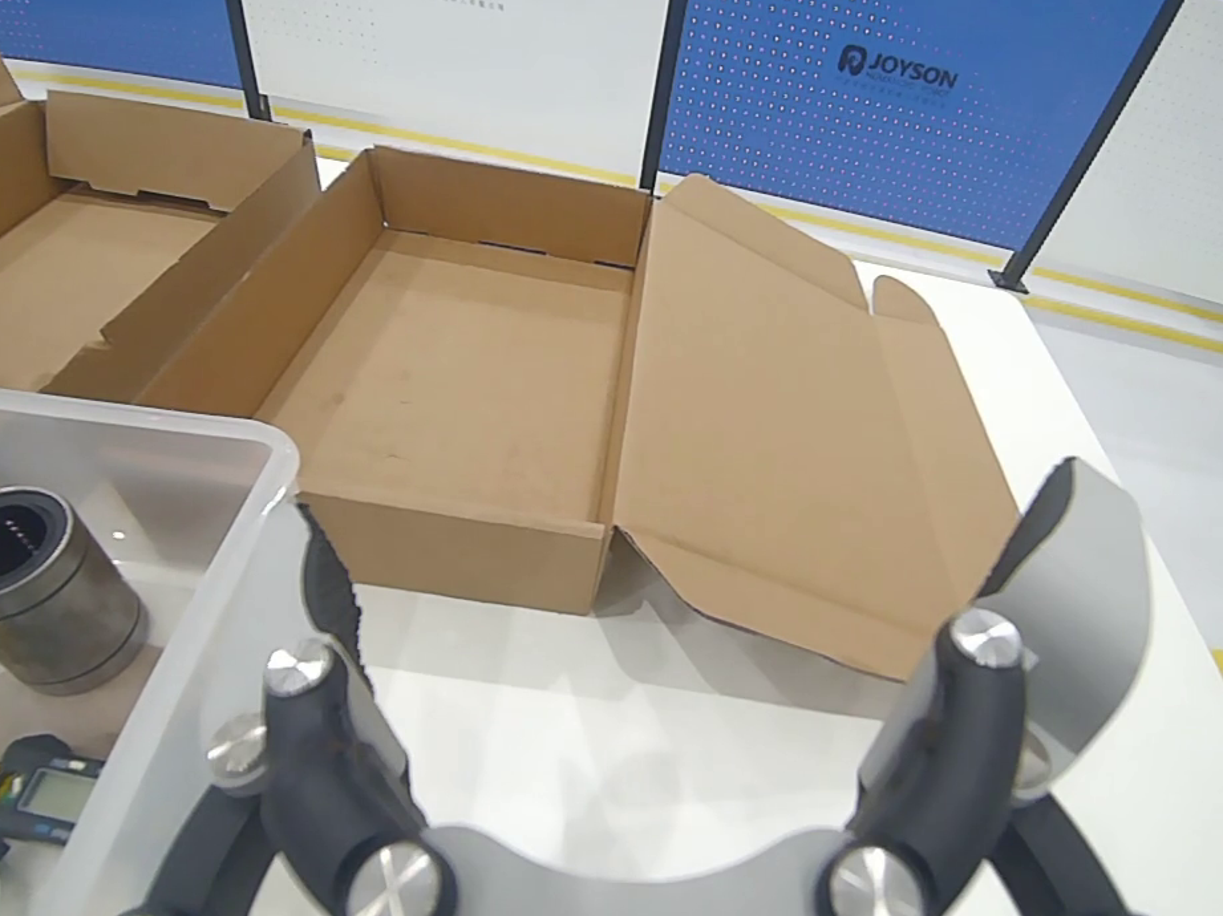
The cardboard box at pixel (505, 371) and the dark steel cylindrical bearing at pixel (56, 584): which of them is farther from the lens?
the cardboard box
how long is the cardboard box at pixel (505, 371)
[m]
approx. 0.485m
